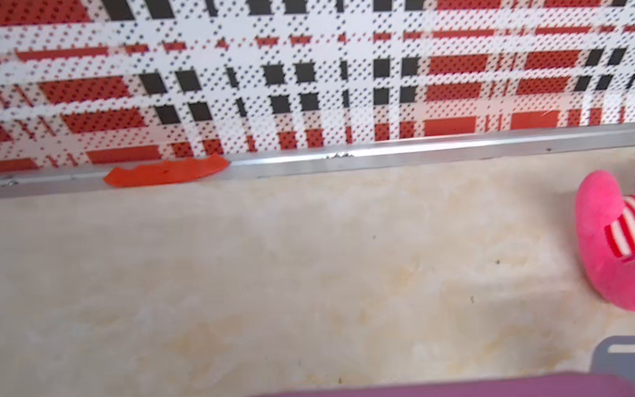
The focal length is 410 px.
Operator: Pixel 422,123 and pixel 327,228: which one is nearer to the camera?
Robot: pixel 327,228
Operator: What's the camera depth reading for pixel 100,118? Roughly is fine. Don't use digits.
Robot: forty-nine centimetres
Operator: Where along the depth axis is pixel 7,296, counting from the camera? Roughly is fine. Don't use digits.
Robot: forty centimetres
Operator: Compare pixel 123,347 with pixel 335,142: which one is closer to the camera?
Robot: pixel 123,347
